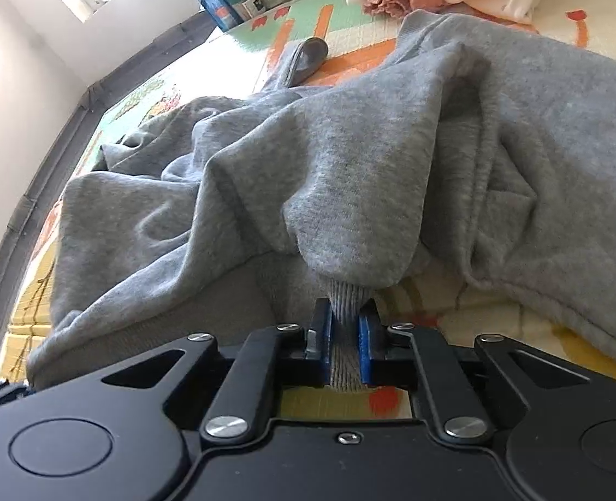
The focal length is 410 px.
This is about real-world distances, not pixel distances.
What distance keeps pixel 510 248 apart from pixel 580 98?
0.13m

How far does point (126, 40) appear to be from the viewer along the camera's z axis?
5.142 ft

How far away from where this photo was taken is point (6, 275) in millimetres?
1364

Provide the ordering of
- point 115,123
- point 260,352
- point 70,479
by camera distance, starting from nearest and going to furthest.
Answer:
point 70,479, point 260,352, point 115,123

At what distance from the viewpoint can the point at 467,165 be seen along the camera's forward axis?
0.608 feet

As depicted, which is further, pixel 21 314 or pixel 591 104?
pixel 21 314

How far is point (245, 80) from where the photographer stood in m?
0.53

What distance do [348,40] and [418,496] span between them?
49.6cm

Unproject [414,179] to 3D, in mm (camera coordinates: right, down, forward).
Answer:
(37, -25, 139)

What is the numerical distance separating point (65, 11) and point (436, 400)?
7.113 ft

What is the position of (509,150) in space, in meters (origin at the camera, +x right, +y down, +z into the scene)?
(0.117, -0.057, 0.212)

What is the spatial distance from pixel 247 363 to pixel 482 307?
0.540ft

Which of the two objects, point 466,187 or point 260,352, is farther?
point 466,187

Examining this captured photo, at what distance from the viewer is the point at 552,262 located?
0.18 metres

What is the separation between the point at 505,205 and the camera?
191 millimetres

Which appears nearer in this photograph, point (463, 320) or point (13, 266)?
point (463, 320)

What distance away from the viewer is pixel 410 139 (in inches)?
5.52

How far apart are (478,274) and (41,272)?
2.404ft

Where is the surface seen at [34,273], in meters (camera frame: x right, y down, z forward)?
(-0.534, 0.056, 0.665)

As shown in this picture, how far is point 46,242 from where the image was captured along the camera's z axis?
2.314 ft

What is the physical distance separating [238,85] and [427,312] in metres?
0.45

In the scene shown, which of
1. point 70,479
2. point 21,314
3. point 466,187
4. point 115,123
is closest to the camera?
point 70,479

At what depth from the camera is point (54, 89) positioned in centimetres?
166.2
